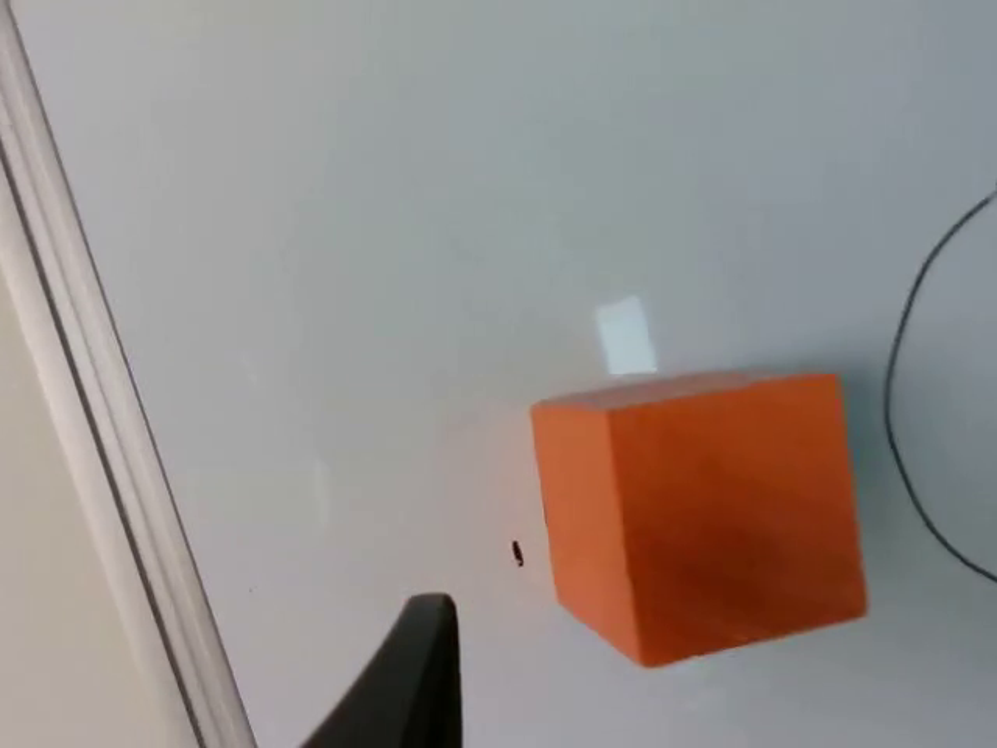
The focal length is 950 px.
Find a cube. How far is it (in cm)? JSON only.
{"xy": [703, 507], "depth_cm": 18.0}
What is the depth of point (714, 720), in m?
0.24
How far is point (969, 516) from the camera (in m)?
0.26
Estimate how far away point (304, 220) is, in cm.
21.9
